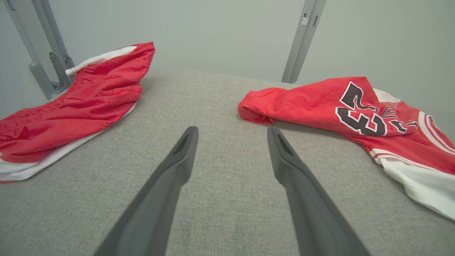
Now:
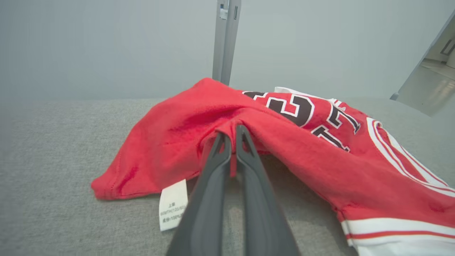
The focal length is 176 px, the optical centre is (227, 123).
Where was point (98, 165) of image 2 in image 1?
[232, 99]
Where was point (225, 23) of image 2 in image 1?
[305, 28]
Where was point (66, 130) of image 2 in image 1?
[209, 82]
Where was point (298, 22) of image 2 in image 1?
[373, 31]
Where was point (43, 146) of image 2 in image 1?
[201, 87]
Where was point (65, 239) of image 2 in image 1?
[226, 121]
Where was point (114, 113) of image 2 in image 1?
[231, 79]
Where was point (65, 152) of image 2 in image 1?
[213, 91]
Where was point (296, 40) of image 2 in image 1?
[369, 47]
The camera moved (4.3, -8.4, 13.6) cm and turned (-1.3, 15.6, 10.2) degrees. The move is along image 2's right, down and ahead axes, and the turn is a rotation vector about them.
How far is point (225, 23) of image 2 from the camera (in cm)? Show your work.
Same point in image 1: (305, 28)
Lens distortion: small
With the camera's turn undone = (305, 28) rotated by (1.3, -15.6, -10.2) degrees = (237, 22)
Shift in x = 237 − 225 = 12 px
Pixels from centre = 237 − 227 = 10 px
Depth = (focal length × move right − pixels from centre × move ahead) ÷ shift = (176 × 4.3 − 10 × 13.6) ÷ 12 = (756.8 − 136) ÷ 12 = 620.8 ÷ 12 = 51.7 cm
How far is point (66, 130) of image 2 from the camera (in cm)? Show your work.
Same point in image 1: (209, 82)
Lens distortion: too large to triangulate
Depth by eye ≈ 19.8 cm
